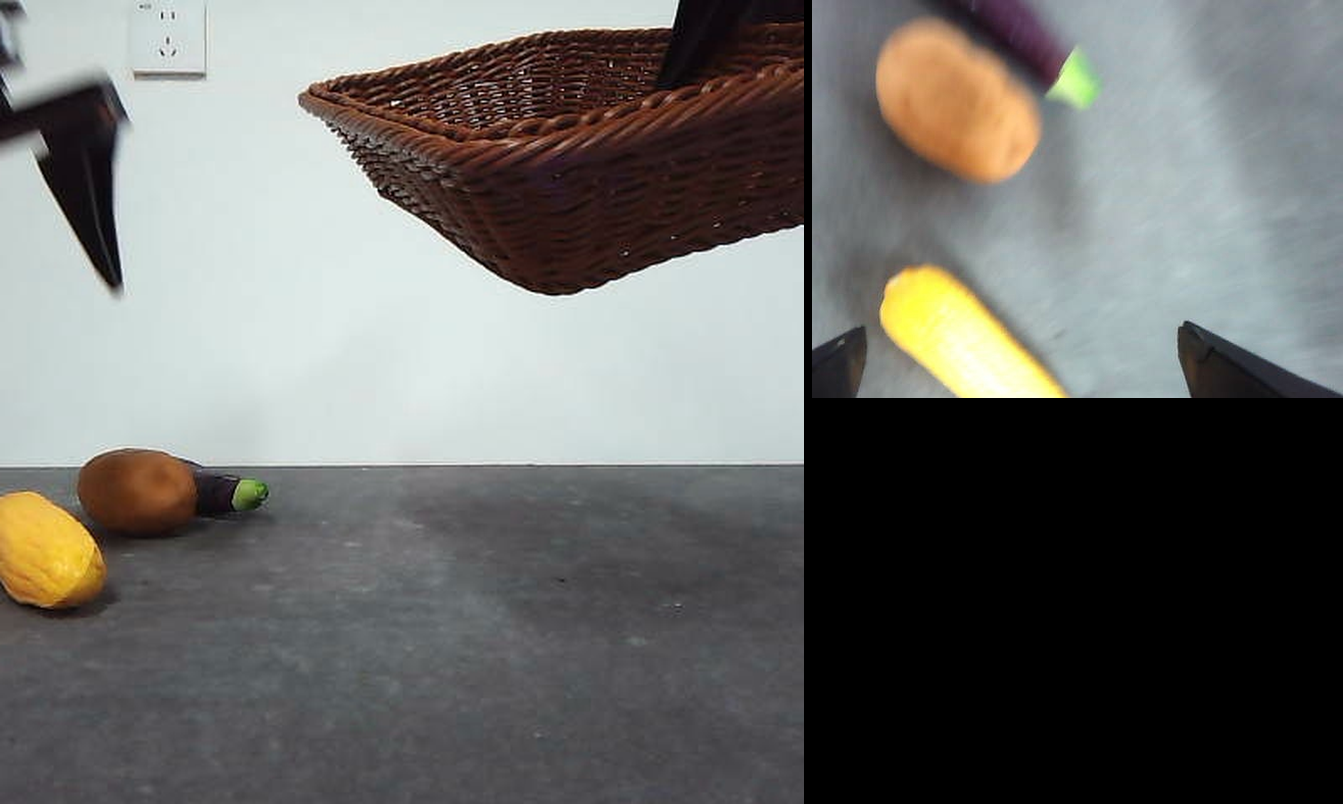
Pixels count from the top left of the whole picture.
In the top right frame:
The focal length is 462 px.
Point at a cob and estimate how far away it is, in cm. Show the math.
Position in the image: (983, 364)
Edge pixels: (959, 397), (1013, 338)
Size in pixels = √((1013 - 959)² + (397 - 338)²) = 80 px
True size ≈ 4.1 cm
Distance = focal length · true size / size in pixels = 462 · 4.1 / 80 = 23.7 cm
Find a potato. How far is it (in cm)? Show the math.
Position in the image: (957, 100)
Edge pixels: (881, 51), (1030, 156)
Size in pixels = √((1030 - 881)² + (156 - 51)²) = 182 px
True size ≈ 9.9 cm
Distance = focal length · true size / size in pixels = 462 · 9.9 / 182 = 25.1 cm
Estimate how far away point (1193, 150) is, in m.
0.34
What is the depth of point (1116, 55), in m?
0.34
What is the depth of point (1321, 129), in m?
0.38
